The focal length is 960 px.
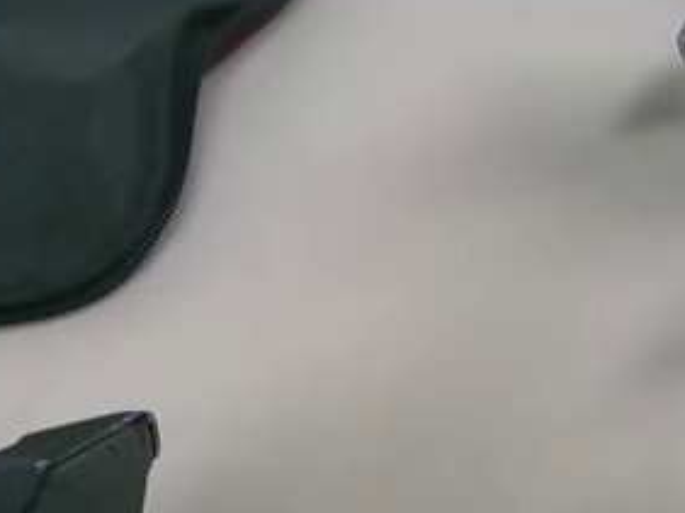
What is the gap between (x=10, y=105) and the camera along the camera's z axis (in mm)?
249

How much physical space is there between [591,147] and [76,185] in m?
0.12

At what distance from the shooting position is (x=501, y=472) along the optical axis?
0.17m

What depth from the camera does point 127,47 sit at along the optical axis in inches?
10.58

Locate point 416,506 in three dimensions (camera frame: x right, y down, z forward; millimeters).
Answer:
(13, 44, 166)

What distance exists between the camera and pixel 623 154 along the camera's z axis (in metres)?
0.24

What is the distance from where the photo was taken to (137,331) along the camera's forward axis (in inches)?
8.17

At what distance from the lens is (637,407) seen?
17.8 centimetres

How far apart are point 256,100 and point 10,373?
10.6 cm

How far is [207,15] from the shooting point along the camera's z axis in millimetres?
284

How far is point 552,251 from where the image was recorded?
214 millimetres

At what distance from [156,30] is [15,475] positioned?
0.714 ft

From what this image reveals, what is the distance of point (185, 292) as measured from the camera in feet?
0.71

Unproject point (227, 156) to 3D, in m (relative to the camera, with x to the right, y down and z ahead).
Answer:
(-0.029, -0.025, 0.253)

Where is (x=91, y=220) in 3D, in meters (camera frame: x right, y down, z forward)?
(-0.057, -0.008, 0.223)
